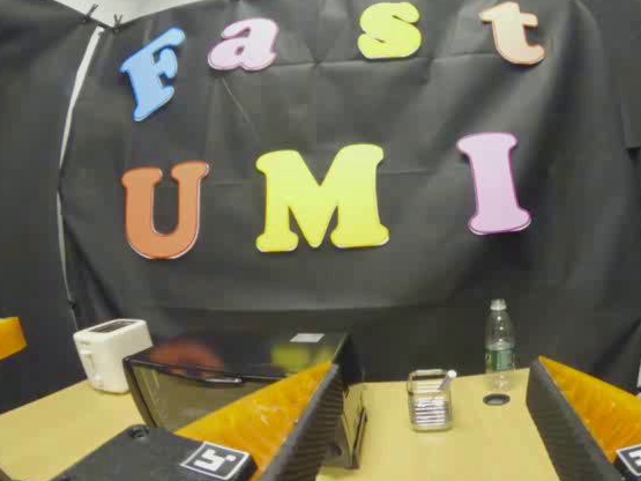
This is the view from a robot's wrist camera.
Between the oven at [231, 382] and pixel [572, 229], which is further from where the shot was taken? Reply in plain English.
Measured from the camera, the farther of pixel [572, 229] and the oven at [231, 382] is pixel [572, 229].
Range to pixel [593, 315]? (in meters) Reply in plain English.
Pixel [593, 315] has a depth from the camera of 0.75 m.
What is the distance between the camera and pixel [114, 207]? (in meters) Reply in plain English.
The estimated depth of pixel [114, 207] from the camera is 1.09 m.
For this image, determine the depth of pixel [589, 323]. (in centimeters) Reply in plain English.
The depth of pixel [589, 323] is 76 cm.
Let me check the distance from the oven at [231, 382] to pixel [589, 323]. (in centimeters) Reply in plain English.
The distance from the oven at [231, 382] to pixel [589, 323] is 87 cm.
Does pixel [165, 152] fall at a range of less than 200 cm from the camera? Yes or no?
Yes.
